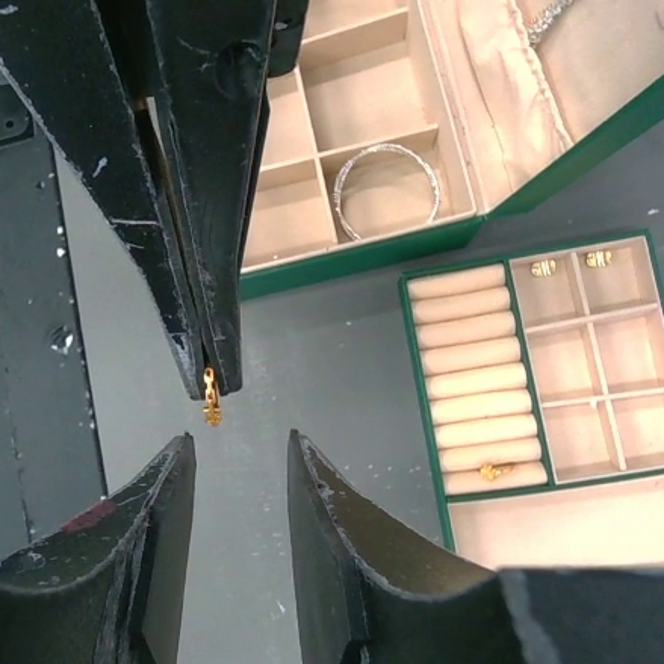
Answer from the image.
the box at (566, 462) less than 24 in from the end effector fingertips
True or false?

true

